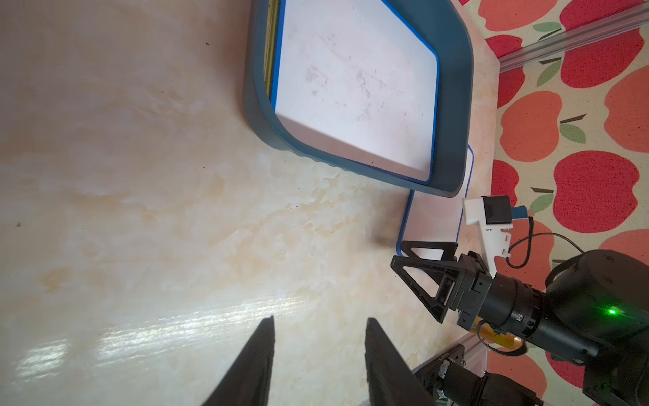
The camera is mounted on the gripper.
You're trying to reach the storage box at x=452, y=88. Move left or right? right
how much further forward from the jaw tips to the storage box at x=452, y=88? 35.5 cm
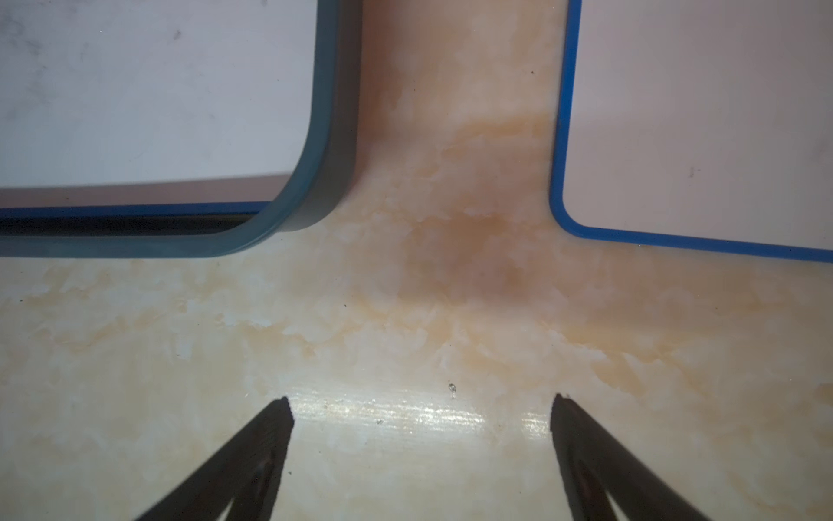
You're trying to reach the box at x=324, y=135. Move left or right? left
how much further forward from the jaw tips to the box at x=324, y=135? 4.8 cm
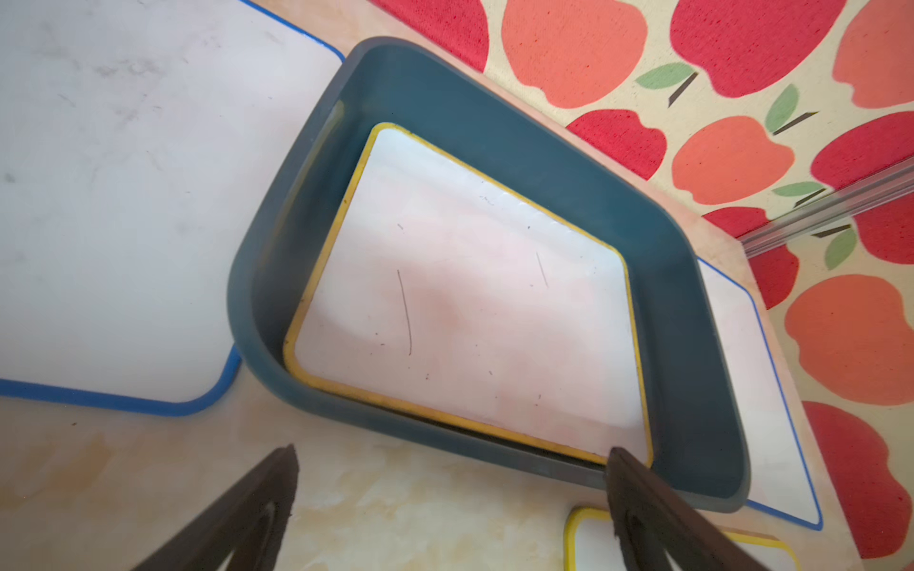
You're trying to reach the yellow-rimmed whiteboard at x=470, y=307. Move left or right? right
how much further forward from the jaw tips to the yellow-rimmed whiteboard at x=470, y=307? 14.3 cm
